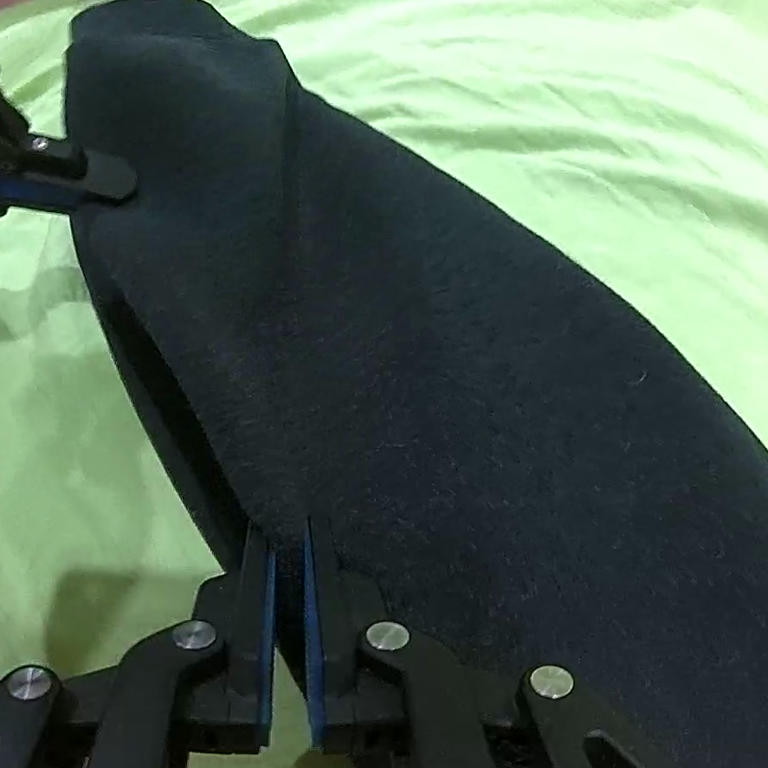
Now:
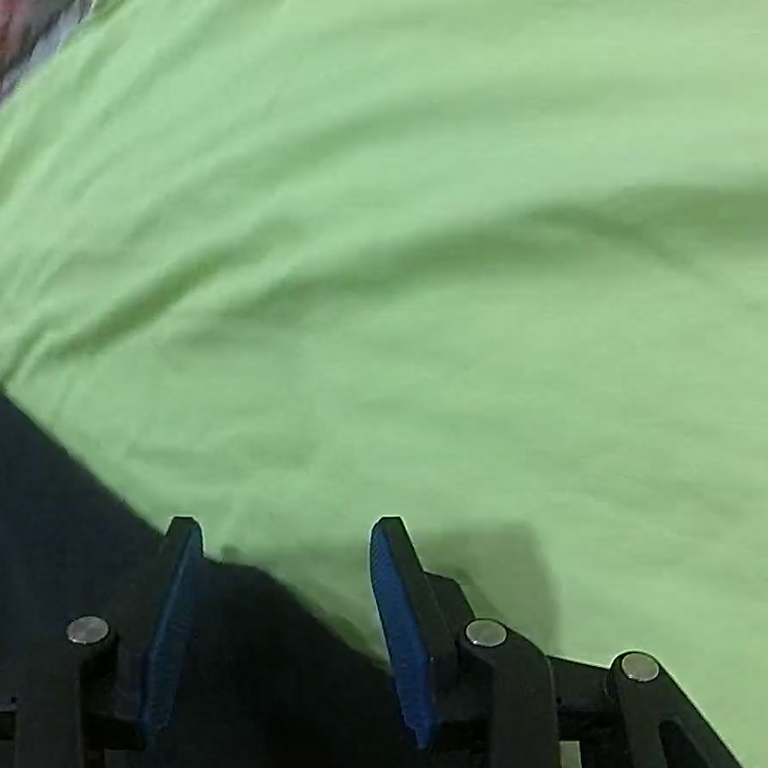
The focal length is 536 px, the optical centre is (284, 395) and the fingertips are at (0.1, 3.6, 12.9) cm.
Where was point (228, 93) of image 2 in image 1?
[605, 55]
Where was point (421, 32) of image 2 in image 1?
[738, 97]
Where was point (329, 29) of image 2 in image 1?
[681, 61]
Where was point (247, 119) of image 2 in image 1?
[622, 78]
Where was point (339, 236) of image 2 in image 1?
[686, 174]
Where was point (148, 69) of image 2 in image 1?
[524, 1]
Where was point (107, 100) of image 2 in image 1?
out of view
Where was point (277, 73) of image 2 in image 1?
[644, 65]
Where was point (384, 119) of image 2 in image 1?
[714, 130]
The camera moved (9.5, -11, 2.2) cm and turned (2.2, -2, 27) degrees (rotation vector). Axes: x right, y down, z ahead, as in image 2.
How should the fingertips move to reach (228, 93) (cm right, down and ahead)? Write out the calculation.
Match in image 1: (605, 55)
Lens distortion: too large to triangulate
Depth ~ 17.5 cm
Right of the camera ~ -2.1 cm
Down from the camera ~ -11.2 cm
Offset = (right, down, depth) - fingertips = (-2.1, -11.2, 17.5) - (0.1, 3.6, 12.9) = (-2.2, -14.8, 4.6) cm
Is that point where the fingertips would close? no
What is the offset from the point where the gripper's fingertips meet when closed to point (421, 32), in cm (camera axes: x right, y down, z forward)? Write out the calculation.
Match in image 1: (738, 97)
Lens distortion: too large to triangulate
Depth ~ 13.5 cm
Right of the camera ~ 4.3 cm
Down from the camera ~ -11.3 cm
Offset = (right, down, depth) - fingertips = (4.3, -11.3, 13.5) - (0.1, 3.6, 12.9) = (4.2, -14.9, 0.6) cm
Is that point where the fingertips would close? no
